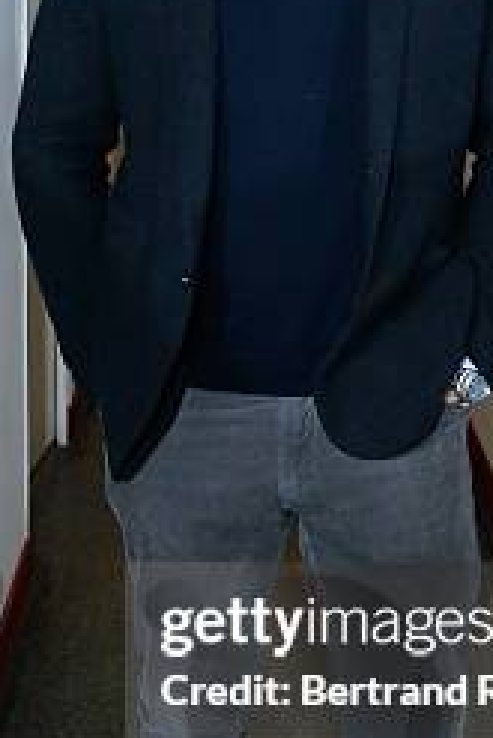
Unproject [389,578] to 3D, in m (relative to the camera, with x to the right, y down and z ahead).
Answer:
(0.17, 0.25, 2.16)

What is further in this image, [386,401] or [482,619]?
[482,619]

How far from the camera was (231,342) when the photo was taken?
6.91ft

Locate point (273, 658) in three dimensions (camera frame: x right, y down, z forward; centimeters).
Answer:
(6, 62, 390)

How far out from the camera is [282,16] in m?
2.01

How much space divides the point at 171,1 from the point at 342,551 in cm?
67

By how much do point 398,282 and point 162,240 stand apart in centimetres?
27

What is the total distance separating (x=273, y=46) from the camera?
2.01 m

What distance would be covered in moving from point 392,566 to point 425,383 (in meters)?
0.24

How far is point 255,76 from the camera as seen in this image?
2014mm

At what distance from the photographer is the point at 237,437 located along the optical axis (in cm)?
212

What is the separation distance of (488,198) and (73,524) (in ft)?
9.21

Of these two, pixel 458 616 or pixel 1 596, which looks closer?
pixel 458 616

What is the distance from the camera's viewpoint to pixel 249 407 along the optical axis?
211 cm

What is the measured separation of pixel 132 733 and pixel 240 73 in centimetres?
183

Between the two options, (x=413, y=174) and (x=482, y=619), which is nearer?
(x=413, y=174)

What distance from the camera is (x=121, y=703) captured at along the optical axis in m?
3.65

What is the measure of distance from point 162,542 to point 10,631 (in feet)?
5.98

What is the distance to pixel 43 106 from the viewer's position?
6.91ft

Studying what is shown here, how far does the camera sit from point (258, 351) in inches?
82.7

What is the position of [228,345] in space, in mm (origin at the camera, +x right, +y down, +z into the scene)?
(-21, -28, 2110)
